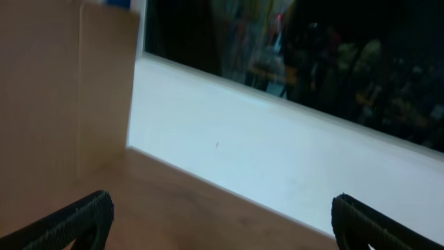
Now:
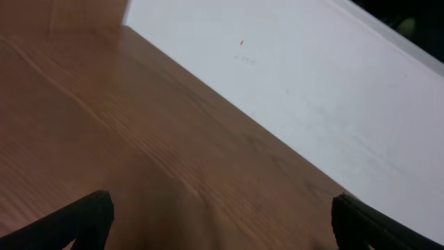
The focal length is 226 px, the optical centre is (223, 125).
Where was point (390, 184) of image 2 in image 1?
hidden
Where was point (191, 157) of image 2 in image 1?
out of view
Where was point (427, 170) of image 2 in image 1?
[396, 212]
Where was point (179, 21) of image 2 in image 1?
[168, 137]
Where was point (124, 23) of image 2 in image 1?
[127, 145]
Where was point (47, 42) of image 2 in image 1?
[77, 191]
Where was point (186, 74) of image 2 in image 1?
[183, 174]
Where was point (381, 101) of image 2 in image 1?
[336, 166]
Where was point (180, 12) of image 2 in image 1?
[167, 130]
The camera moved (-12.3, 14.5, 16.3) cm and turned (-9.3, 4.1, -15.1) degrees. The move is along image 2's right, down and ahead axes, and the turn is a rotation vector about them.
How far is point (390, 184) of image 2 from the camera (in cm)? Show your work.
Match in image 1: hidden, so can't triangulate
Depth by eye ≈ 60.3 cm
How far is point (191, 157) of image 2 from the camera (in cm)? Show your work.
Match in image 1: out of view, so can't triangulate
Depth by eye ≈ 45.8 cm
